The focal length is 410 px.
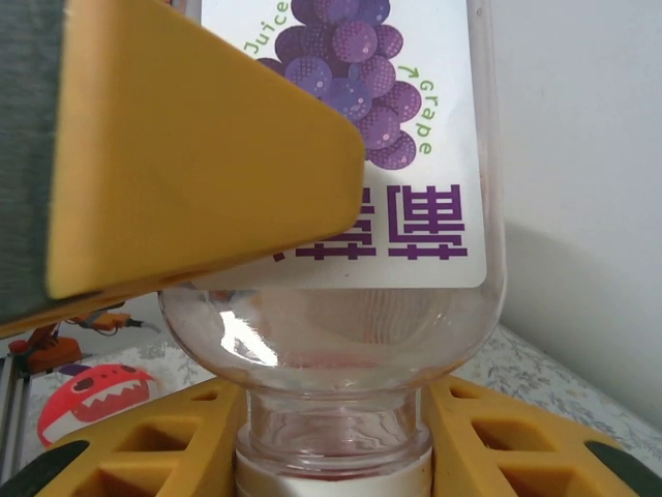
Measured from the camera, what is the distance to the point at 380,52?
3.04 inches

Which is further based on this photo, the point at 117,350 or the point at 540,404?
the point at 117,350

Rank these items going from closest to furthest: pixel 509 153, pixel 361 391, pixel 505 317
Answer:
pixel 361 391 < pixel 509 153 < pixel 505 317

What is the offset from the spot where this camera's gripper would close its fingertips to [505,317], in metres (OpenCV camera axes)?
(0.324, 0.097, 0.668)

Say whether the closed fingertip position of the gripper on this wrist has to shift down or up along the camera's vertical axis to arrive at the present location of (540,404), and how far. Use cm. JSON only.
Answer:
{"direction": "down", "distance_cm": 18.4}

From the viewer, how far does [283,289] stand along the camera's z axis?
0.070m

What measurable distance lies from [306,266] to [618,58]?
626 mm

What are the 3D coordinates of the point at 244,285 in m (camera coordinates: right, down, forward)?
(-0.015, 0.006, 0.070)

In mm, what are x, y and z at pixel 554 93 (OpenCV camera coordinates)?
(328, -226, 595)

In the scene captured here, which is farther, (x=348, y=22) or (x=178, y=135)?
(x=348, y=22)

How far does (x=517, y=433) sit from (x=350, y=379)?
32 millimetres

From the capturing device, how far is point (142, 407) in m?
0.075

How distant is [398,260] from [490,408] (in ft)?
0.106

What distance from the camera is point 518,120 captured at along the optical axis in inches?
25.82

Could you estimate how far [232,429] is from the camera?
0.076m

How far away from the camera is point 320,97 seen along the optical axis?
0.076m

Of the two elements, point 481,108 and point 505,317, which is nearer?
point 481,108

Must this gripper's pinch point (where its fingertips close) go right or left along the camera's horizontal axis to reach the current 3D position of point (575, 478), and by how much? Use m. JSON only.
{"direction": "right", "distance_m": 0.035}

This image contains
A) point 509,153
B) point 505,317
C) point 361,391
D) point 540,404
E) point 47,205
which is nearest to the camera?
point 47,205

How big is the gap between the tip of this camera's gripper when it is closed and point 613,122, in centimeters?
60.9

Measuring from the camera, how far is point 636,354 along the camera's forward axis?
0.569 meters

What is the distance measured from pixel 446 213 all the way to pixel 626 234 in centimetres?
60.9

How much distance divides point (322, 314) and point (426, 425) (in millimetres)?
34

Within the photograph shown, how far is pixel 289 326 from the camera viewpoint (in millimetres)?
69

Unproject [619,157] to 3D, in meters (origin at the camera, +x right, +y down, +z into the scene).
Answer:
(0.381, -0.119, 0.536)

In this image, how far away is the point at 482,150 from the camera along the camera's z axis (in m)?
0.075
